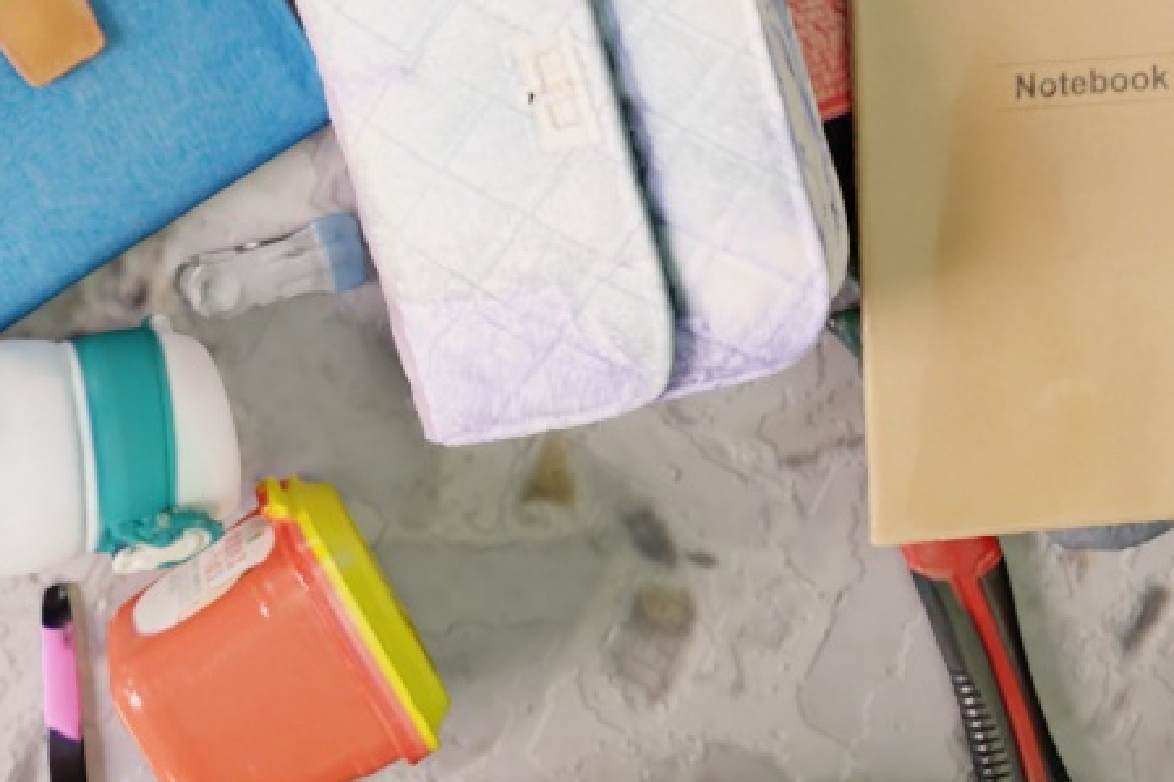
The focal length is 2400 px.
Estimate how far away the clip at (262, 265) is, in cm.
71.4
